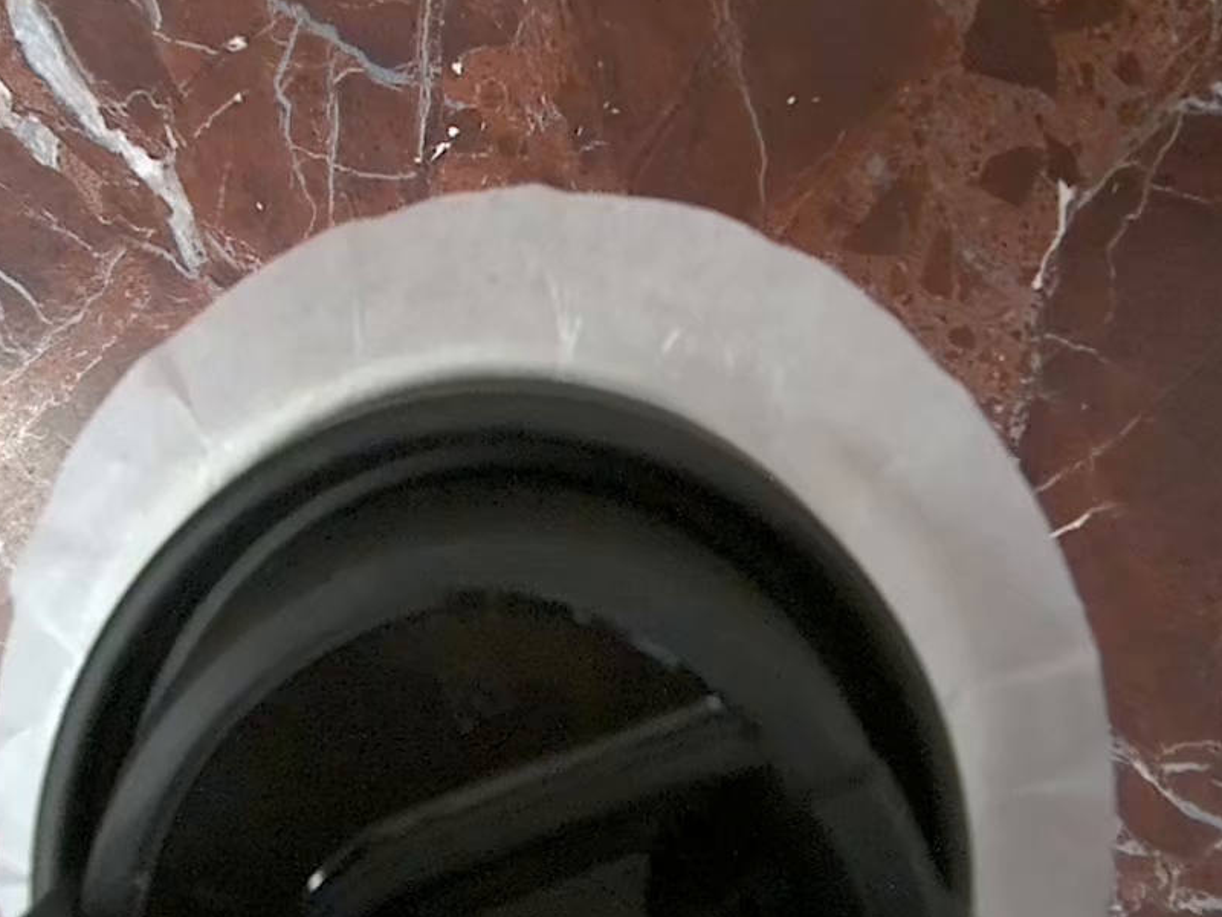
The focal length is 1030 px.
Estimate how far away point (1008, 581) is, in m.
0.10
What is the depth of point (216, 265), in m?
0.27
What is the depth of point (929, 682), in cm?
9.8
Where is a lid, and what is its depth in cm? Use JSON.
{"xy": [390, 702], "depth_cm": 8.4}
